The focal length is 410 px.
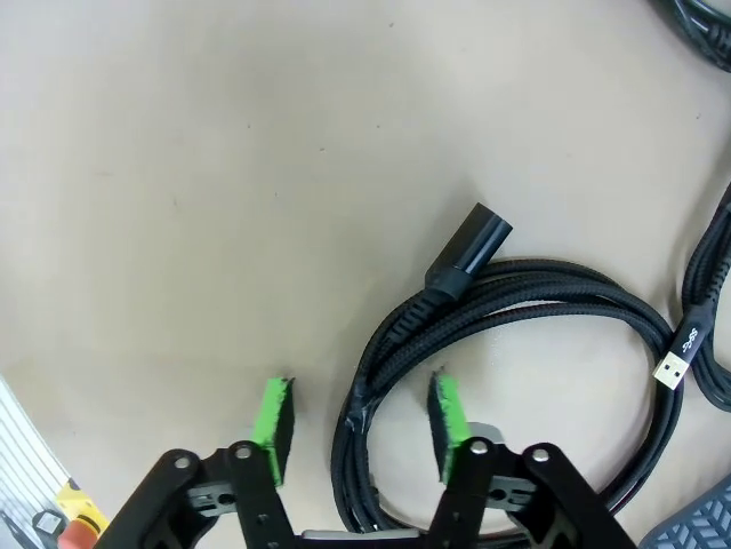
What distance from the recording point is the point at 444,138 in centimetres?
13.5

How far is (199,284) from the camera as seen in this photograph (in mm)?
149

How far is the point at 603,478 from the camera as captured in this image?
0.178m

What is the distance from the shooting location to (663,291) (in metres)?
0.150

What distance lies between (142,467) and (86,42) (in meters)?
0.200

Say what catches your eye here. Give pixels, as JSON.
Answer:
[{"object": "braided cable", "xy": [514, 309]}]

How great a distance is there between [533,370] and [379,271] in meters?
0.077

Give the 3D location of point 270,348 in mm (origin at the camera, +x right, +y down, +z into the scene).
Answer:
(-37, 25, 156)

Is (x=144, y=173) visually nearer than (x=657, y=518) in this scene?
Yes

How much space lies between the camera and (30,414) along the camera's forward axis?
0.559ft

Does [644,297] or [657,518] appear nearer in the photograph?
[644,297]

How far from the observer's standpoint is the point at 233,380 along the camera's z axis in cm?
16.0

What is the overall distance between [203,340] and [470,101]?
0.441 ft

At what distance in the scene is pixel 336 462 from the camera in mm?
159

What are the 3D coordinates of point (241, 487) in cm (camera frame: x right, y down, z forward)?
(-3.1, 5.1, 9.2)

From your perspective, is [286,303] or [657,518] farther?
[657,518]

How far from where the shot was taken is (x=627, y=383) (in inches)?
6.36

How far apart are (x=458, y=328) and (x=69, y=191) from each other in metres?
0.165
